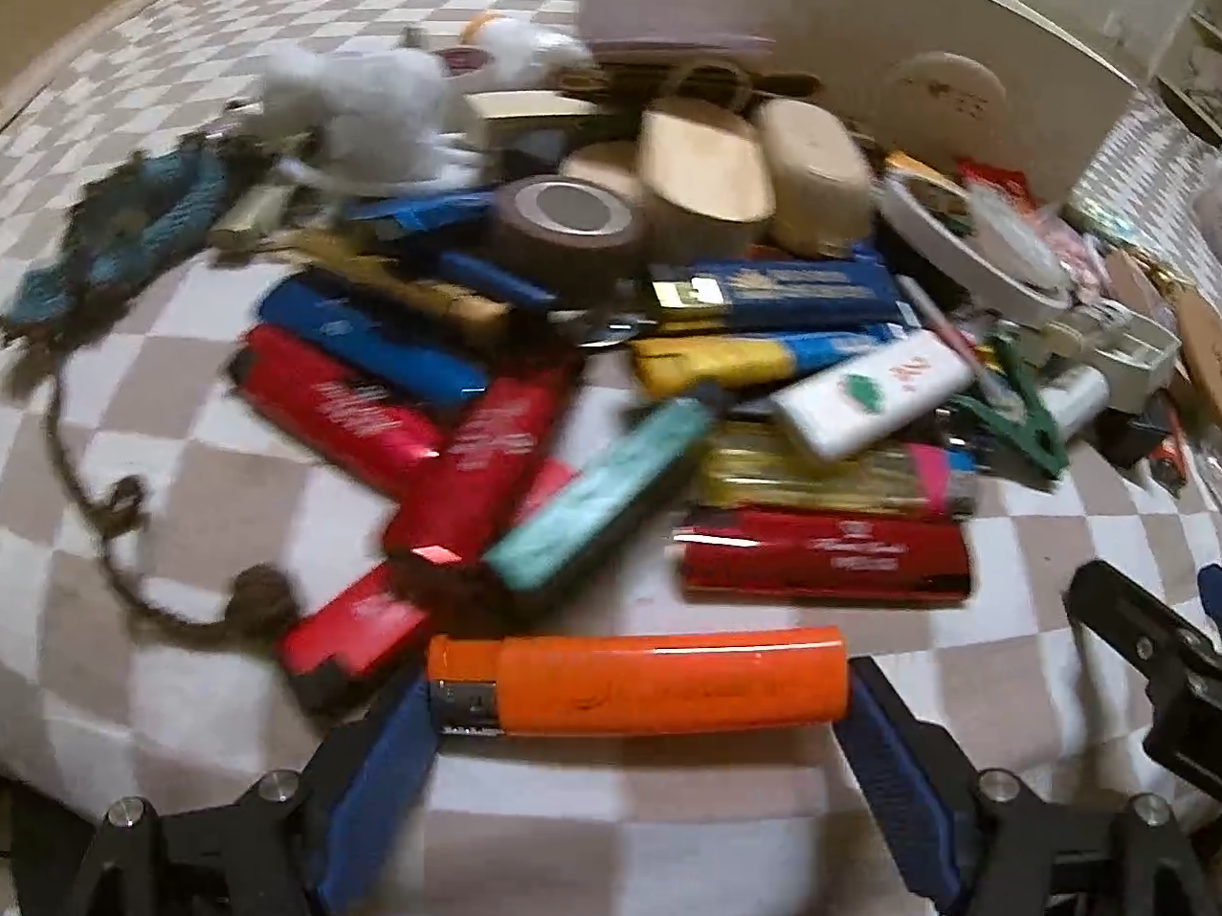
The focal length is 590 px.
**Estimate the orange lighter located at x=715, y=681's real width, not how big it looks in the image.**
roughly 0.018 m

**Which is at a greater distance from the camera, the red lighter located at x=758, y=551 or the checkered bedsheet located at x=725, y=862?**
Looks like the red lighter.

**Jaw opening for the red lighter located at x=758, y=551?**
The red lighter located at x=758, y=551: about 0.020 m.

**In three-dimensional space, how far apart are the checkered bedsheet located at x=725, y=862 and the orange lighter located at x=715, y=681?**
~0.041 m

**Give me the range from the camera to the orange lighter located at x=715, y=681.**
0.104 m.

